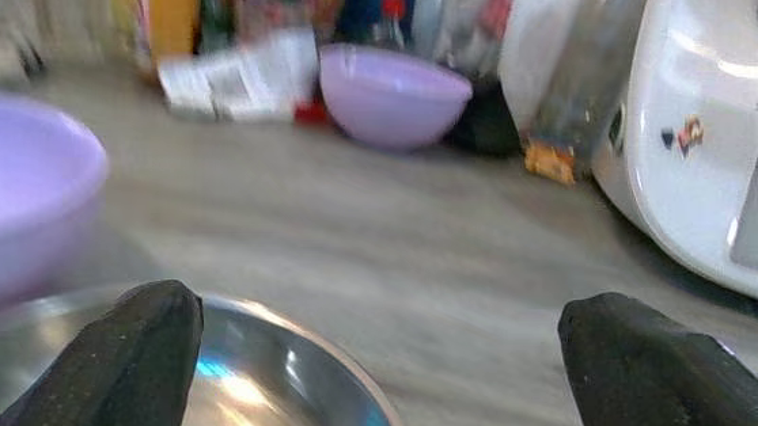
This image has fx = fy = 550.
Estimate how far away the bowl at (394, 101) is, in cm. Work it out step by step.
Actual size ≈ 12.3 cm
Opposite edges: (322, 88), (460, 113)
Size in pixels = sqrt((460 - 322)^2 + (113 - 88)^2) = 140 px
Distance = focal length * actual size / size in pixels = 550 * 12.3 / 140 = 48.3 cm
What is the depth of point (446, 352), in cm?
26.9
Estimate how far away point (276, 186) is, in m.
0.40
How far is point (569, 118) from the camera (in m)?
0.58
